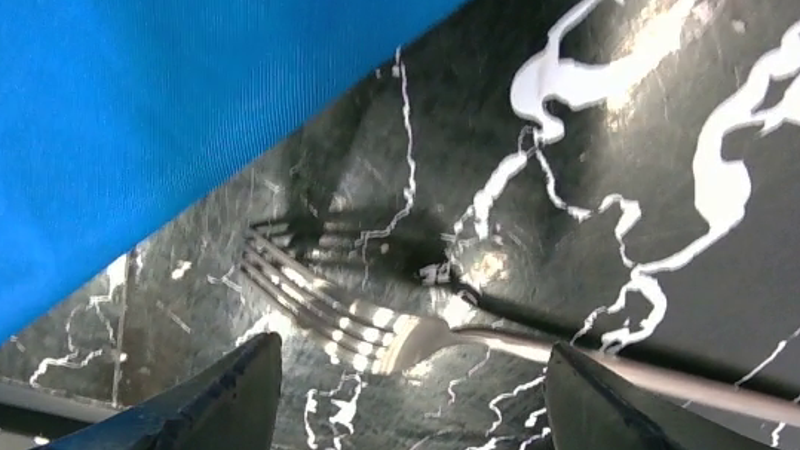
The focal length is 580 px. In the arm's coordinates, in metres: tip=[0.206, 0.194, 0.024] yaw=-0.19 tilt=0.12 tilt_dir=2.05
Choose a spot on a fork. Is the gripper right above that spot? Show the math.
Fork: pixel (364, 334)
Going straight down, the gripper lands at: (407, 344)
Gap right in the image ≈ -0.012 m
Gap up in the image ≈ 0.003 m
Image right, in the arm's axes = (cos(yaw), sin(yaw)) = (cos(-0.19), sin(-0.19)) = (0.982, -0.189)
Image up, in the arm's axes = (-sin(yaw), cos(yaw)) = (0.189, 0.982)
Move = gap right × image right + gap up × image up = -0.012 × (0.982, -0.189) + 0.003 × (0.189, 0.982) = (-0.011, 0.005) m
Goal = tip + move = (0.206, 0.194) + (-0.011, 0.005) = (0.195, 0.199) m
Distance to move = √((-0.011)² + 0.005²) = 0.012 m
Lined up (within 0.02 m)? 0.012 < 0.02, so yes
